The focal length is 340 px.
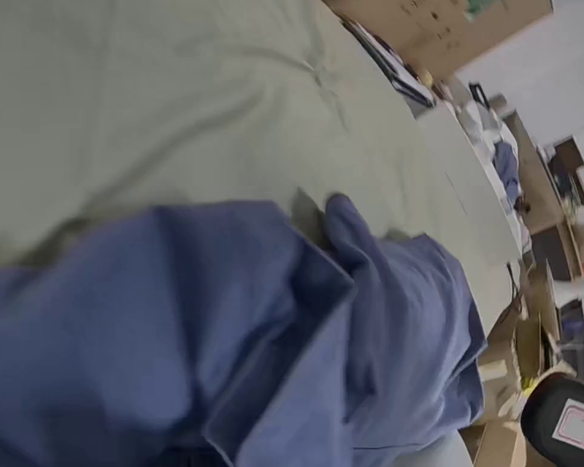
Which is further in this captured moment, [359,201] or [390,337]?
[359,201]

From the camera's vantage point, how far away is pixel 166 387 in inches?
4.00

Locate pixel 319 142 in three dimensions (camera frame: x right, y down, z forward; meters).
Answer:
(0.024, -0.071, 0.268)

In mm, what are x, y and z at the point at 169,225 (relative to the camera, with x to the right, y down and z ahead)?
(-44, -4, 119)

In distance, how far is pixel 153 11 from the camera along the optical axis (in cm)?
20.6

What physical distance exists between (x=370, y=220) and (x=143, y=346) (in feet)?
0.691

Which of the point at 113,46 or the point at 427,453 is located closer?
the point at 113,46

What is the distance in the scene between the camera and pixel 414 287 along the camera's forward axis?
20.4cm

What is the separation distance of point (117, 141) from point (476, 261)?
51.1 centimetres

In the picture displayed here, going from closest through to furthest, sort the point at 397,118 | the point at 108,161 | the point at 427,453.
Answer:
the point at 108,161 → the point at 427,453 → the point at 397,118

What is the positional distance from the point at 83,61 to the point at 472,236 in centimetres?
55.3

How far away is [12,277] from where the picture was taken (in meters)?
0.085

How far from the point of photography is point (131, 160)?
14.2 cm

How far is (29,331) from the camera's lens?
0.079m

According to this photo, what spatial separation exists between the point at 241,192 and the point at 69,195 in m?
0.089

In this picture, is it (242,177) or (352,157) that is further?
(352,157)

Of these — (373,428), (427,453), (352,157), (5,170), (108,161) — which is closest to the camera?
(5,170)

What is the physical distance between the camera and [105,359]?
9.3 centimetres

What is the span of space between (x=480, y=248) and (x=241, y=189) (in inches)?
19.93

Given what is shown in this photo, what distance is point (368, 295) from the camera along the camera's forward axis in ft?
0.569

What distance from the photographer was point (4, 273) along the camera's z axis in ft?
0.273

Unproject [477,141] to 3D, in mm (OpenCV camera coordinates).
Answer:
(319, -164, 533)

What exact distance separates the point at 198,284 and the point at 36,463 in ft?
0.278
